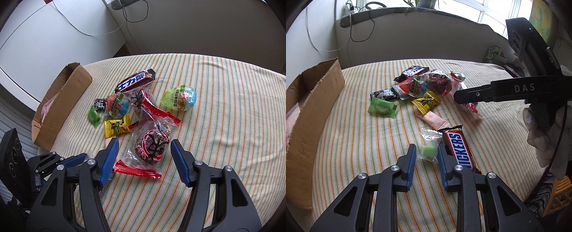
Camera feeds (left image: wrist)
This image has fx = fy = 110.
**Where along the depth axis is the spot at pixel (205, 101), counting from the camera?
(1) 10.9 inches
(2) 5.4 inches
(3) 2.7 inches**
2

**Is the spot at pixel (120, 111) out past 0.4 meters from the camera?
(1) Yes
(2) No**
2

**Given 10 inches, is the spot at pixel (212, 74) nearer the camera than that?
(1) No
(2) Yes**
2

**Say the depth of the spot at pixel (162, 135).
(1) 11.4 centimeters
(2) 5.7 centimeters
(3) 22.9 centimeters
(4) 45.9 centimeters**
1

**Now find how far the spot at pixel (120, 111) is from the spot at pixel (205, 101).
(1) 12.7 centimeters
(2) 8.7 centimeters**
1

